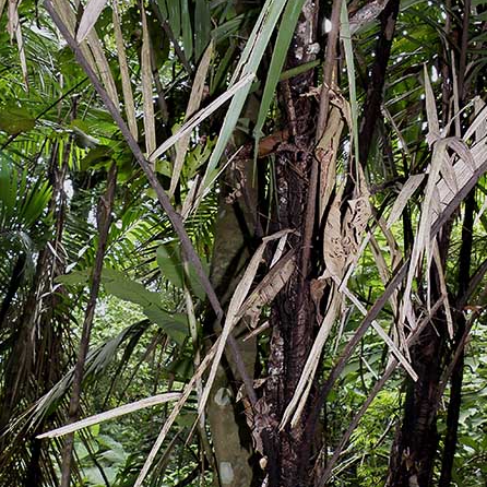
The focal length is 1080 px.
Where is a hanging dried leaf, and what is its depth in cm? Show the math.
Position in the image: (147, 86)
Opposite edges: (142, 2), (150, 157)
Span in the image = √((150 - 142)² + (157 - 2)²) = 155 px
Physical span ≈ 32.9 cm
Depth = focal length × physical span / span in the image = 1080 × 32.9 / 155 = 229.2 cm
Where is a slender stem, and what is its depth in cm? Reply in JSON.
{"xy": [156, 189], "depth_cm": 218.0}
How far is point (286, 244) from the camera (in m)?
2.606
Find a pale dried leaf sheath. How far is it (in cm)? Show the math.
Position in the image: (236, 312)
Opposite edges: (199, 413), (277, 232)
Span in the image = √((277 - 199)² + (413 - 232)²) = 197 px
Physical span ≈ 42.6 cm
Depth = focal length × physical span / span in the image = 1080 × 42.6 / 197 = 233.5 cm
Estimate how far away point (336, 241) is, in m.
2.369
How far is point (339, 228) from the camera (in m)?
2.361
